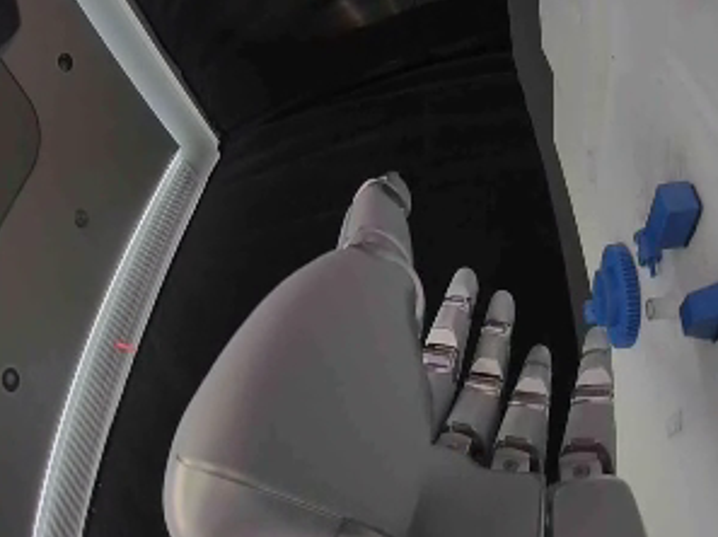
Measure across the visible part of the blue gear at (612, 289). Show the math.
True span ≈ 5.6 cm
Edge pixels: (612, 245), (612, 344)
Apparent span = 344 − 245 = 99 px
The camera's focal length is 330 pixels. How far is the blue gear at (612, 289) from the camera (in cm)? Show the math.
Distance = focal length × true span / apparent span = 330 × 5.6 / 99 = 18.7 cm
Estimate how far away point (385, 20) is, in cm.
120.4
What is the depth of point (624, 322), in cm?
17.1
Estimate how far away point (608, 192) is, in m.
0.209
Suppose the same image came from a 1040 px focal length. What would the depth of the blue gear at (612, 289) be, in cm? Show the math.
Distance = focal length × true span / apparent span = 1040 × 5.6 / 99 = 58.8 cm
